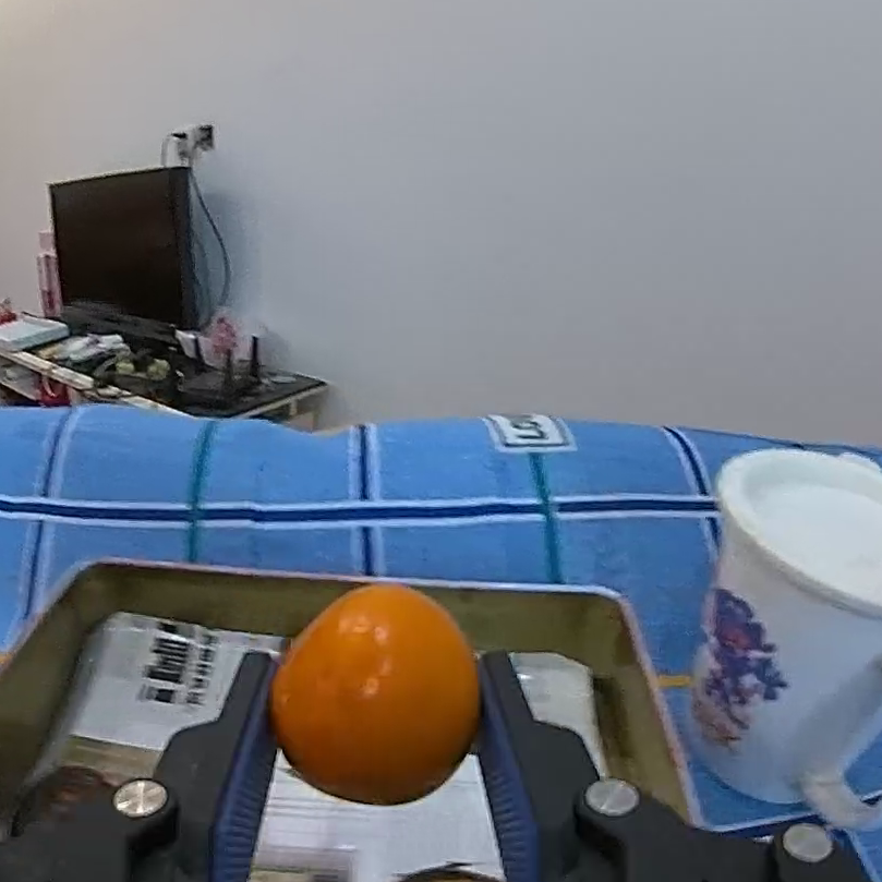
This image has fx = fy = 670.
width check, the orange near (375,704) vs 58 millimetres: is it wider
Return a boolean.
false
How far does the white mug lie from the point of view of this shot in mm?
142 millimetres
